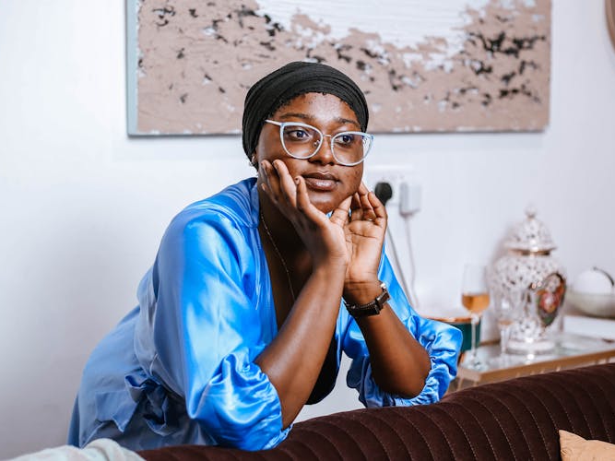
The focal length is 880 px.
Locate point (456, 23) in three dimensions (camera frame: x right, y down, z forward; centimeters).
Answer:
(42, -58, 248)

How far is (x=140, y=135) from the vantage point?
1939 mm

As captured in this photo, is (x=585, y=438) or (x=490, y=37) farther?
(x=490, y=37)

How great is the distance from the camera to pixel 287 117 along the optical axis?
138 centimetres

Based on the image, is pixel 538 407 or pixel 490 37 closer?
pixel 538 407

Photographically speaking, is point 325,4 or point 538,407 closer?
point 538,407

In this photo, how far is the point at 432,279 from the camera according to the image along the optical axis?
2541mm

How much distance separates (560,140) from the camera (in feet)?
9.29

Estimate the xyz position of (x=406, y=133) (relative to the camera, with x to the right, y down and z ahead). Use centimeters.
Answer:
(27, -27, 240)

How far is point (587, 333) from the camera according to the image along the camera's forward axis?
267 centimetres

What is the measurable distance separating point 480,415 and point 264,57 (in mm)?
1015

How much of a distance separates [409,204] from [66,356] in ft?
3.31

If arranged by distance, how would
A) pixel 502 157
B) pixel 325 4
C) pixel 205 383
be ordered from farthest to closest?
1. pixel 502 157
2. pixel 325 4
3. pixel 205 383

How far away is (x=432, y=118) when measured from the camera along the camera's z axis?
8.00ft

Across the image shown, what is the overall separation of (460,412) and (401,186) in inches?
40.5

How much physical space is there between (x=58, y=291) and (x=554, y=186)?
65.1 inches

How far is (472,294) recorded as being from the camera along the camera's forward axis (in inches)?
94.0

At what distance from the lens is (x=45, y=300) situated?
1.87 m

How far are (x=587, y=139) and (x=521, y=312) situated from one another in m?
0.78

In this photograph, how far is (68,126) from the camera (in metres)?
1.86

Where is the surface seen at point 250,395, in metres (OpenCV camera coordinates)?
(-0.08, 0.23, 1.21)

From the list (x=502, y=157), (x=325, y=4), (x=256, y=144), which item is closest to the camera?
(x=256, y=144)

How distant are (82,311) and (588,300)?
5.07 feet
